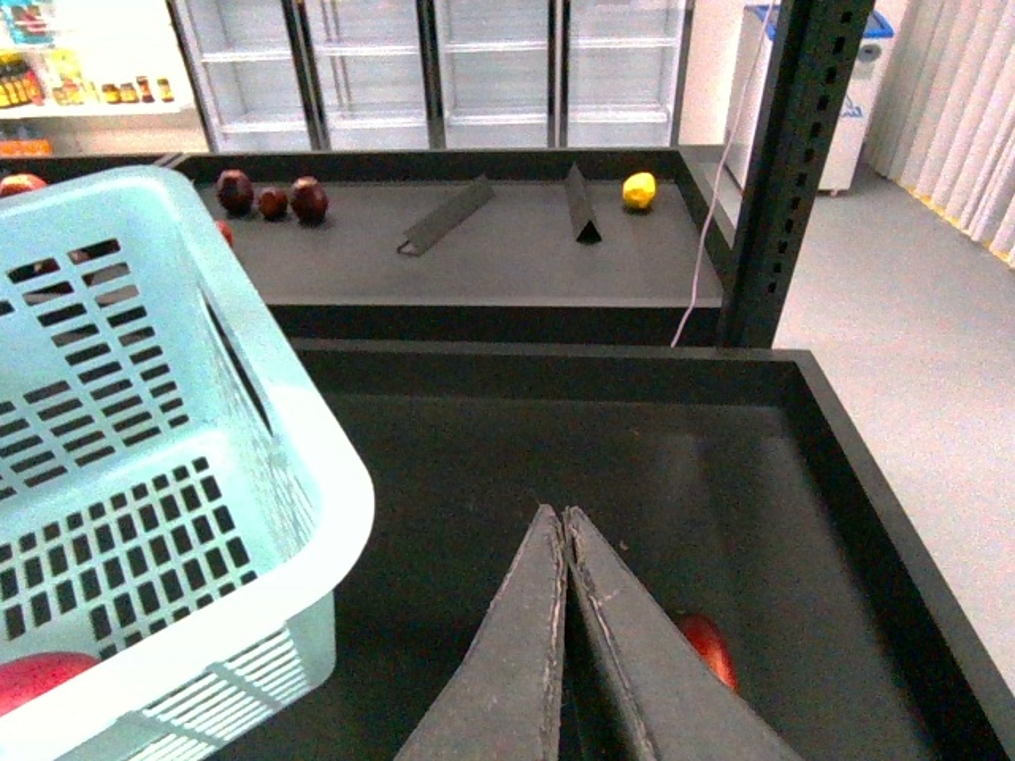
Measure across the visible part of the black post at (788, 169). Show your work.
Actual size ≈ 7.0 cm
Endpoints: (752, 159), (819, 179)
Size in the image = √((819 - 752)² + (179 - 159)²) = 70 px
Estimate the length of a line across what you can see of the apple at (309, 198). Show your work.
Actual size ≈ 9.3 cm
Endpoints: (307, 176), (312, 223)
Size in the image = √((312 - 307)² + (223 - 176)²) = 47 px
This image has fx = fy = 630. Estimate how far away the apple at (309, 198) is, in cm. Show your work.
Depth = focal length · actual size / size in the image = 630 · 9.3 / 47 = 124.7 cm
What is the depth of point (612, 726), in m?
0.070
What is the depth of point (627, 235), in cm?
116.5
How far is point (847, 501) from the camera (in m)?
0.604
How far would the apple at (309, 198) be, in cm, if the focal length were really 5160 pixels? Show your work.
Depth = focal length · actual size / size in the image = 5160 · 9.3 / 47 = 1021.0 cm
